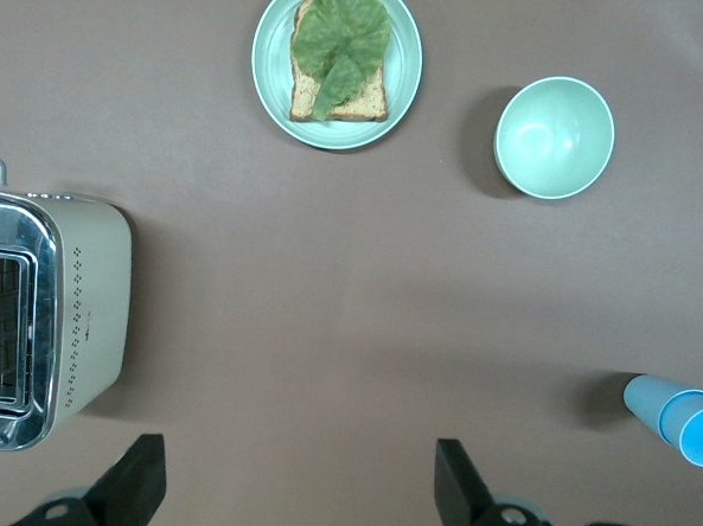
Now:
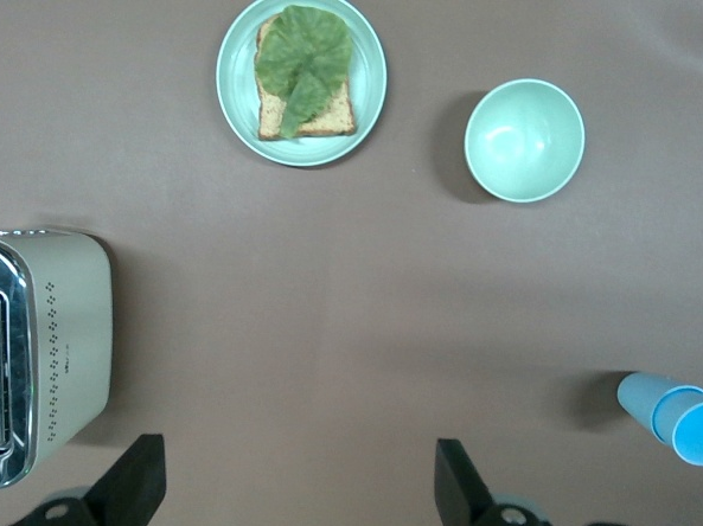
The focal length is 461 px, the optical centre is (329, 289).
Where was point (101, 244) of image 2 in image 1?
[123, 215]
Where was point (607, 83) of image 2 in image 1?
[638, 87]
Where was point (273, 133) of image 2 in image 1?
[304, 114]
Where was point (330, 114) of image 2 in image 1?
[363, 99]
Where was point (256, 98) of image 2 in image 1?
[290, 78]
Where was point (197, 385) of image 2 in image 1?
[210, 362]
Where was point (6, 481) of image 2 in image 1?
[22, 444]
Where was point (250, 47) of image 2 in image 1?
[287, 26]
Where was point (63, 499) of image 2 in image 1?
on the gripper
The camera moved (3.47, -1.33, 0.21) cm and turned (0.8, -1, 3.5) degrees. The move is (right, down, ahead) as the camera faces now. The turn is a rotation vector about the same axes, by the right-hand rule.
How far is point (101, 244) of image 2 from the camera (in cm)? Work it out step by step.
In image 1: (123, 215)
Lens distortion: small
With the camera's turn undone = (123, 215) rotated by (-0.8, 1, -3.5) degrees = (129, 234)
Parallax in x = 129 - 101 = 28 px
Pixels from centre = 129 - 329 = -200 px
Depth = (focal length * move right - pixels from centre * move ahead) / parallax = (461 * 3.47 - (-200) * 0.21) / 28 = (1599.67 - (-42)) / 28 = 1641.67 / 28 = 58.6 cm
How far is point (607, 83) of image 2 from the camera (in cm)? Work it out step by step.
In image 1: (638, 87)
Lens distortion: small
With the camera's turn undone = (638, 87) rotated by (-0.8, 1, -3.5) degrees = (635, 74)
Parallax in x = 635 - 607 = 28 px
Pixels from centre = 635 - 329 = 306 px
Depth = (focal length * move right - pixels from centre * move ahead) / parallax = (461 * 3.47 - 306 * 0.21) / 28 = (1599.67 - 64.26) / 28 = 1535.41 / 28 = 54.8 cm
